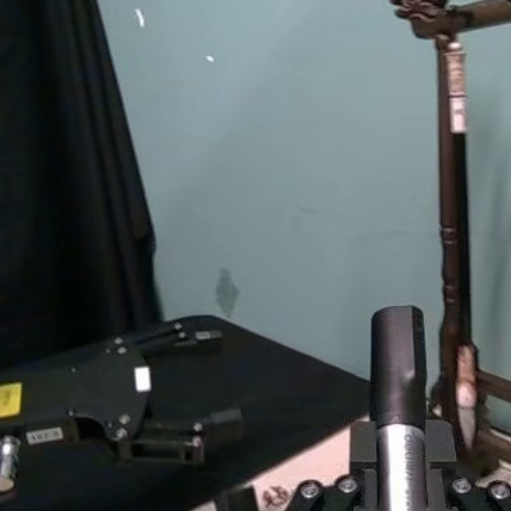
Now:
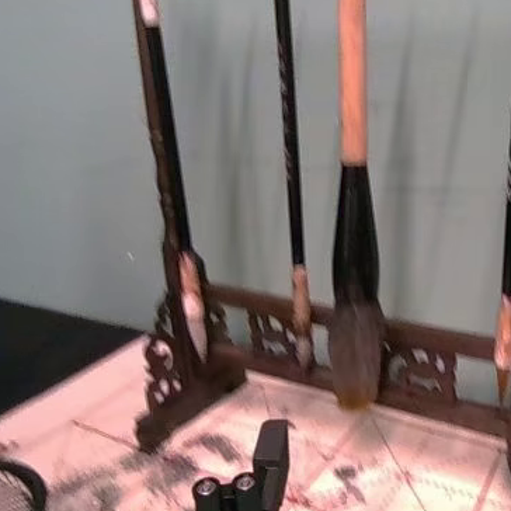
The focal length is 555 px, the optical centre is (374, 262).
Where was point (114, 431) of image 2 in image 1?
hidden
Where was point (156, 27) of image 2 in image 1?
[462, 133]
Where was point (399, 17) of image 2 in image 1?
out of view
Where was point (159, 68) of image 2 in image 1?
[461, 171]
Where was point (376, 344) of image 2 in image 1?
out of view
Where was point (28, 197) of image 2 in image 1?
[305, 256]
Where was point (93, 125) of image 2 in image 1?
[368, 199]
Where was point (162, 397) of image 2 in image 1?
hidden
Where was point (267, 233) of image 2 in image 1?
out of view
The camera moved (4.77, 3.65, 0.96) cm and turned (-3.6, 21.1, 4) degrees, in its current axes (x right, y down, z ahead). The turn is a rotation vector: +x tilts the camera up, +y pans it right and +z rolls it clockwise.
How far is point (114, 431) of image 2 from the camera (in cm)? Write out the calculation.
Match in image 1: hidden, so can't triangulate
Depth by eye ≈ 39.6 cm
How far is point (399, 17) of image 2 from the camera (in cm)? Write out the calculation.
Match in image 1: out of view, so can't triangulate
Depth by eye ≈ 36.2 cm
